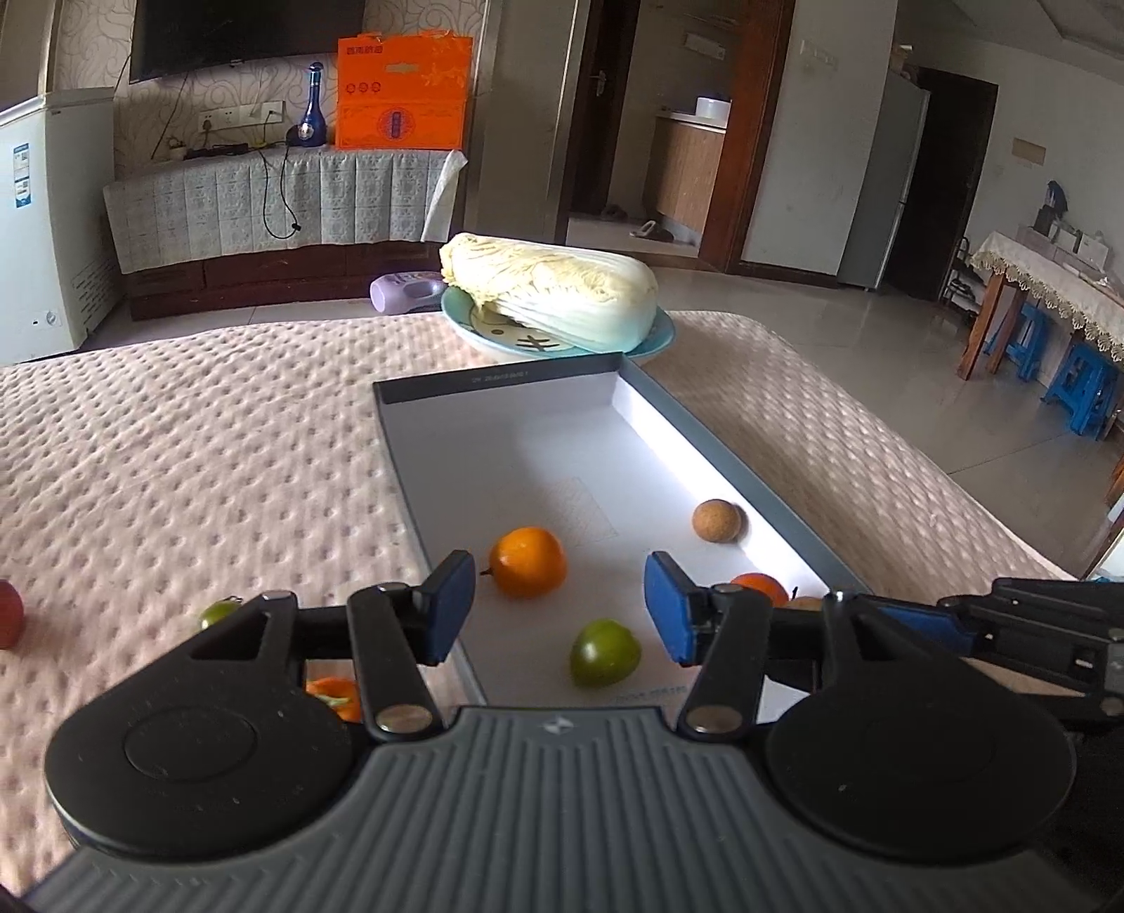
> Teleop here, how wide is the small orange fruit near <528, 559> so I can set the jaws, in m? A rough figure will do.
0.03
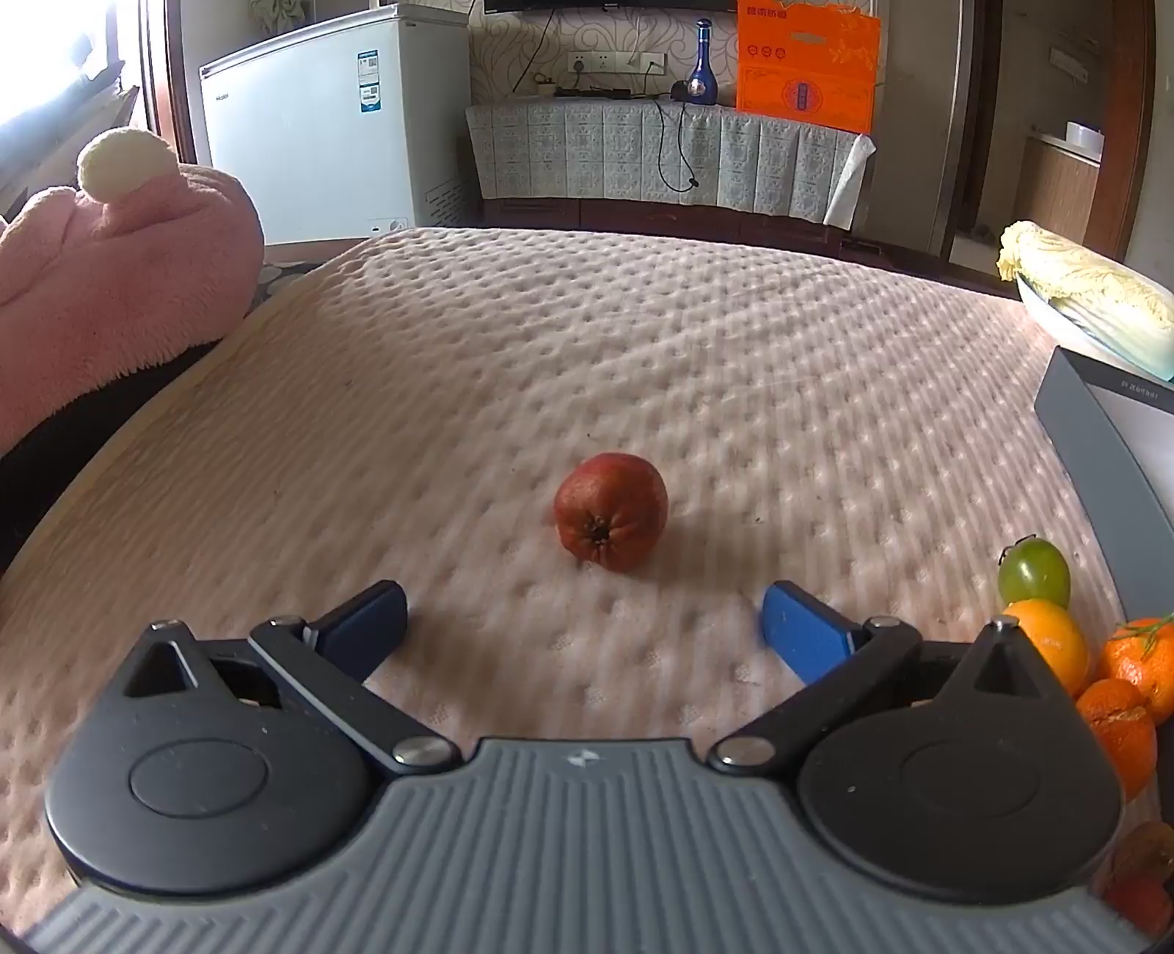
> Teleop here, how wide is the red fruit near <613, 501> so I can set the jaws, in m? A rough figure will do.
0.03
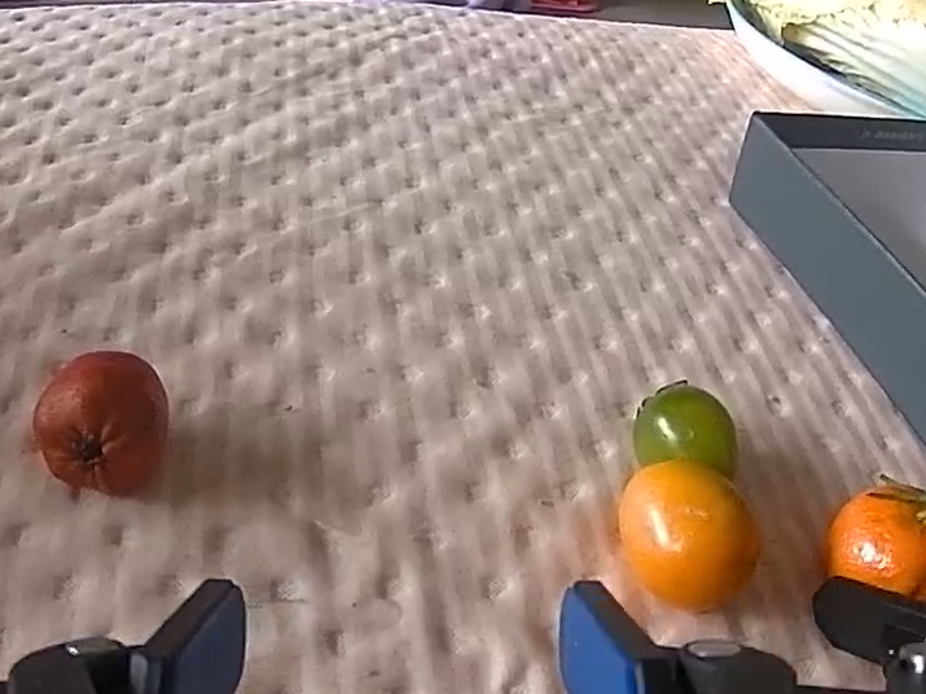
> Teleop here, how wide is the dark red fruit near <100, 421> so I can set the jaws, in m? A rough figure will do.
0.03
